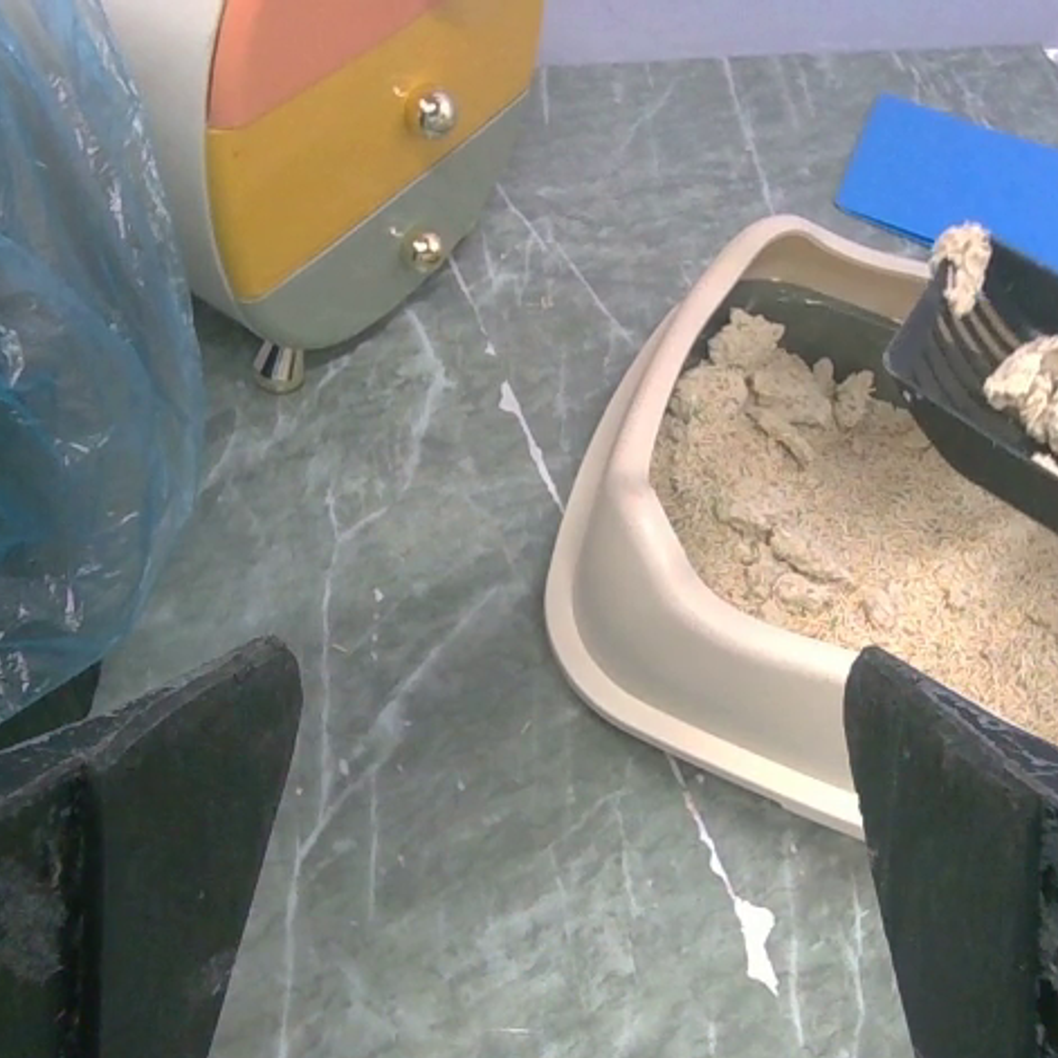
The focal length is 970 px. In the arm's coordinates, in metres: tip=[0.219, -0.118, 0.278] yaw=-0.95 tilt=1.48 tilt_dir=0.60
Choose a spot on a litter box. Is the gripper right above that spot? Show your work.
Litter box: at (699, 679)
Going straight down, the gripper lands at: (442, 973)
Gap right in the image ~ 0.085 m
Gap up in the image ~ 0.099 m
Image right, in the arm's axes = (cos(yaw), sin(yaw)) = (cos(-0.95), sin(-0.95)) = (0.582, -0.813)
Image up, in the arm's axes = (-sin(yaw), cos(yaw)) = (0.813, 0.582)
Move = gap right * image right + gap up * image up = 0.085 * (0.582, -0.813) + 0.099 * (0.813, 0.582) = (0.130, -0.011) m
Target = tip + move = (0.219, -0.118) + (0.130, -0.011) = (0.349, -0.129) m
Length of the move = sqrt(0.130**2 + (-0.011)**2) = 0.130 m
Lined up (within 0.02 m)? 0.130 >= 0.02, so no
